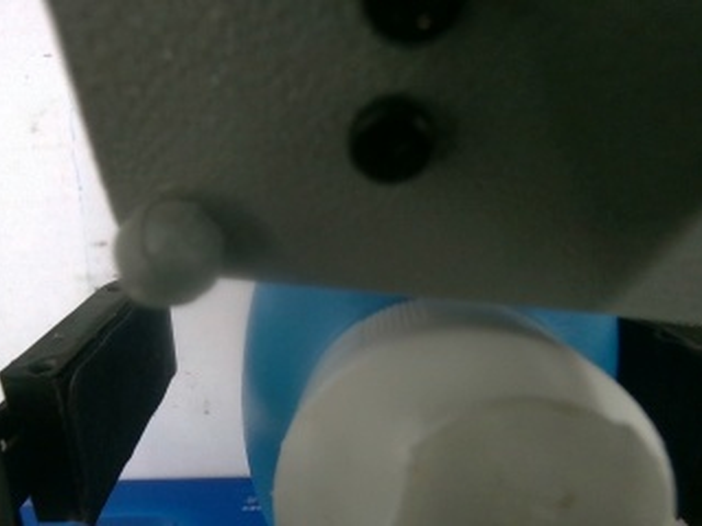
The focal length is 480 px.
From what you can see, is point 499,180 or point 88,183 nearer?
point 499,180

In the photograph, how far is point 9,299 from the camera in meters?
0.315

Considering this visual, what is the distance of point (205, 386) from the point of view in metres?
0.332

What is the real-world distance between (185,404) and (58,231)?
14.9 centimetres

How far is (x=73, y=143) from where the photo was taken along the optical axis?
30.2 cm

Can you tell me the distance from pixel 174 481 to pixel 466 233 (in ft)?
1.158

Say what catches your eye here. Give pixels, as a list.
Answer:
- white cap [466,439]

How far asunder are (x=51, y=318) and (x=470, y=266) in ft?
1.131

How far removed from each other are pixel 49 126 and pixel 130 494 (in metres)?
0.259

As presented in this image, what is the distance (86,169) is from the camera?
306mm

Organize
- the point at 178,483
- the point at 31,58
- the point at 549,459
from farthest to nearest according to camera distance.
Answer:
the point at 178,483, the point at 31,58, the point at 549,459

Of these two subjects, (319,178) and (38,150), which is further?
(38,150)

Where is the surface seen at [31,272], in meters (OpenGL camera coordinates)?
(-0.222, -0.007, -0.313)

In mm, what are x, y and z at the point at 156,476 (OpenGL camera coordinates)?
(-144, -158, -340)

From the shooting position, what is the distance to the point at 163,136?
0.172 feet

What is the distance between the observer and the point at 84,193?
0.308 metres

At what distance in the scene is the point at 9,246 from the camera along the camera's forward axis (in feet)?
1.016

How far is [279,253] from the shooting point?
6.1 cm
